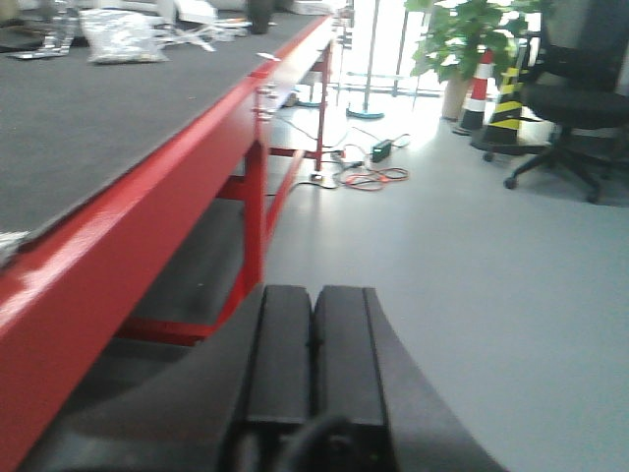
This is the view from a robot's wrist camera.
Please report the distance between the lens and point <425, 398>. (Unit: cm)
I'd estimate 8.1 cm.

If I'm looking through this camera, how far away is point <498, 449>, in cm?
That's 112.2 cm.

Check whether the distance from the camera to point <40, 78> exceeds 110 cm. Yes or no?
no

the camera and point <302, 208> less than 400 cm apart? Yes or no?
yes

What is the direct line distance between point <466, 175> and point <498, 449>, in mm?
Approximately 1618 mm.

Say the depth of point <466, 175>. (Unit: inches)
I'd say 98.9 in.

